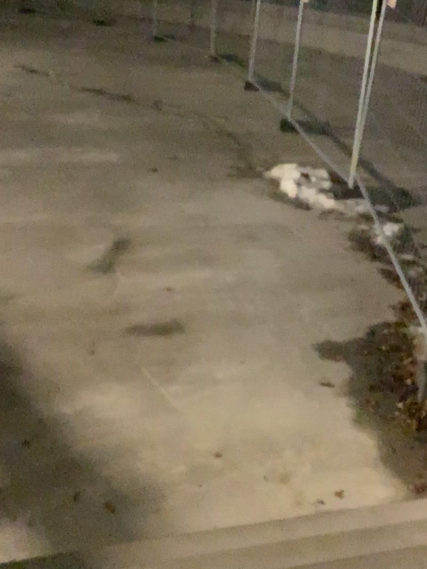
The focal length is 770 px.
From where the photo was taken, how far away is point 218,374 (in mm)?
4337

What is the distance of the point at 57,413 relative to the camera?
3.88m

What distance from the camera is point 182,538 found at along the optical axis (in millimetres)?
2935

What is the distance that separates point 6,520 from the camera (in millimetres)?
3110

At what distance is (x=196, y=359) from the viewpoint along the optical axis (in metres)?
4.46

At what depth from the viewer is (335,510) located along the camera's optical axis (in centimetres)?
322

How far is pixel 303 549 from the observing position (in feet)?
8.64

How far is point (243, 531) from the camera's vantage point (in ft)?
9.71

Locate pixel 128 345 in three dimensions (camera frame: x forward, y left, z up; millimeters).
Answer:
(4547, 504, -364)

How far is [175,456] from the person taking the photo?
11.9 ft

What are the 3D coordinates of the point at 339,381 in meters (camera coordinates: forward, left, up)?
(4.34, -0.71, -0.55)
